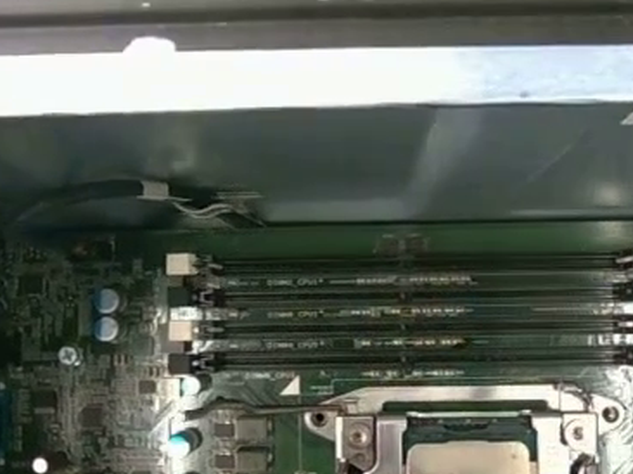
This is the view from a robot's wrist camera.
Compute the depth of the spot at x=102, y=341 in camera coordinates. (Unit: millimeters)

225 mm

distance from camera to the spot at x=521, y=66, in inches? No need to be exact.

3 in

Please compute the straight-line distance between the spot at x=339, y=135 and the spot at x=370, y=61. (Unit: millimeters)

61 mm

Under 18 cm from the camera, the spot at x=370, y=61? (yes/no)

Yes

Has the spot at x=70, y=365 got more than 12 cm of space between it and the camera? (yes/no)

Yes

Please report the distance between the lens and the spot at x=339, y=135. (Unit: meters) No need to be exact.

0.14 m

